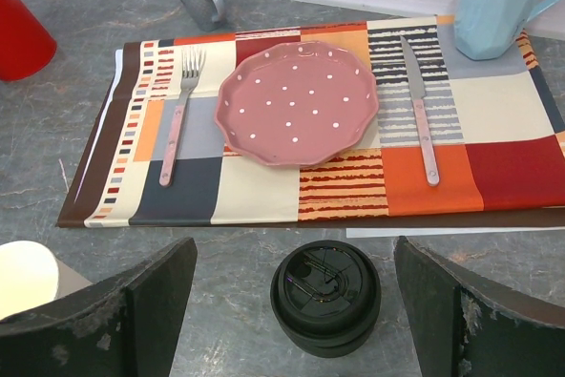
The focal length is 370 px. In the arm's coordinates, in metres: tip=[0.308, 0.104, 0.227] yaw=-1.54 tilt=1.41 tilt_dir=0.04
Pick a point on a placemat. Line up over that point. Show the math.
Placemat: pixel (506, 153)
Going straight down, the gripper lands at: (320, 325)
Gap right in the image ≈ 0.203 m
Gap up in the image ≈ 0.182 m
Image right, in the arm's axes = (cos(yaw), sin(yaw)) = (cos(-1.54), sin(-1.54)) = (0.031, -1.000)
Image up, in the arm's axes = (-sin(yaw), cos(yaw)) = (1.000, 0.031)
Move = gap right × image right + gap up × image up = 0.203 × (0.031, -1.000) + 0.182 × (1.000, 0.031) = (0.188, -0.197) m
Goal = tip + move = (0.308, 0.104) + (0.188, -0.197) = (0.496, -0.093) m
Length of the move = √(0.188² + (-0.197)²) = 0.272 m
Lined up before the move (within 0.02 m)? 0.272 ≥ 0.02, so no
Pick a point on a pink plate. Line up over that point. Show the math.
Pink plate: pixel (298, 103)
Going straight down, the gripper lands at: (320, 325)
Gap right in the image ≈ -0.019 m
Gap up in the image ≈ 0.274 m
Image right, in the arm's axes = (cos(yaw), sin(yaw)) = (cos(-1.54), sin(-1.54)) = (0.031, -1.000)
Image up, in the arm's axes = (-sin(yaw), cos(yaw)) = (1.000, 0.031)
Move = gap right × image right + gap up × image up = -0.019 × (0.031, -1.000) + 0.274 × (1.000, 0.031) = (0.273, 0.027) m
Goal = tip + move = (0.308, 0.104) + (0.273, 0.027) = (0.581, 0.131) m
Length of the move = √(0.273² + 0.027²) = 0.274 m
Lined up before the move (within 0.02 m)? 0.274 ≥ 0.02, so no
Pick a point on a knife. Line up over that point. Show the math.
Knife: pixel (414, 78)
Going straight down, the gripper lands at: (320, 325)
Gap right in the image ≈ 0.126 m
Gap up in the image ≈ 0.303 m
Image right, in the arm's axes = (cos(yaw), sin(yaw)) = (cos(-1.54), sin(-1.54)) = (0.031, -1.000)
Image up, in the arm's axes = (-sin(yaw), cos(yaw)) = (1.000, 0.031)
Move = gap right × image right + gap up × image up = 0.126 × (0.031, -1.000) + 0.303 × (1.000, 0.031) = (0.307, -0.117) m
Goal = tip + move = (0.308, 0.104) + (0.307, -0.117) = (0.615, -0.013) m
Length of the move = √(0.307² + (-0.117)²) = 0.329 m
Lined up before the move (within 0.02 m)? 0.329 ≥ 0.02, so no
